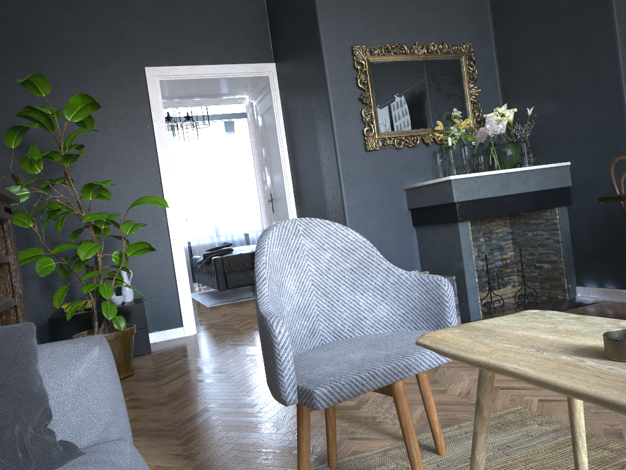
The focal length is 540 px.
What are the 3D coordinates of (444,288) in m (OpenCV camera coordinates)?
(0.40, 0.14, 1.65)

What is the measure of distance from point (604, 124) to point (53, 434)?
11.9 ft

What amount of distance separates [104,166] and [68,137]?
1081mm

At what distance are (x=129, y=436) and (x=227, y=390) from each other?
1584 mm

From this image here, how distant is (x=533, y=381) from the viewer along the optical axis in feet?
2.35

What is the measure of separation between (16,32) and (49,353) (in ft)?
13.1

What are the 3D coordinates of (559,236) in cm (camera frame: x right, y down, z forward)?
(176, -5, 387)

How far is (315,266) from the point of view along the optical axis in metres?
1.73

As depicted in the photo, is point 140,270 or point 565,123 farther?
point 140,270

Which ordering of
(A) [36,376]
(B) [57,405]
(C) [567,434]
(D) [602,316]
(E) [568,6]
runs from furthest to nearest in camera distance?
(E) [568,6] > (D) [602,316] > (C) [567,434] > (B) [57,405] > (A) [36,376]

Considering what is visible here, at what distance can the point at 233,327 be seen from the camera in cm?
469

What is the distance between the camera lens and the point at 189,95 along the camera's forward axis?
5383 mm

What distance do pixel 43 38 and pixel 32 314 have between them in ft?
7.14

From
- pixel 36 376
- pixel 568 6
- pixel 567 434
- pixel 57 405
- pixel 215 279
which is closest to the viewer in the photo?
pixel 36 376

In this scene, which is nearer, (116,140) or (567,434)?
(567,434)

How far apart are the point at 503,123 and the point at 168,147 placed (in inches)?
106

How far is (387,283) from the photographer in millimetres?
1750

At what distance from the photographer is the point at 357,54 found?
12.9 ft

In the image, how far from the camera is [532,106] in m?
4.08

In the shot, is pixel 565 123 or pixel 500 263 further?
pixel 500 263

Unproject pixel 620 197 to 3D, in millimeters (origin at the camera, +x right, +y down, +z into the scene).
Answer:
(1362, -202, 2403)

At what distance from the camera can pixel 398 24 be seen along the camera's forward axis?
4.07 metres

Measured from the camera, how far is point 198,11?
15.4 feet
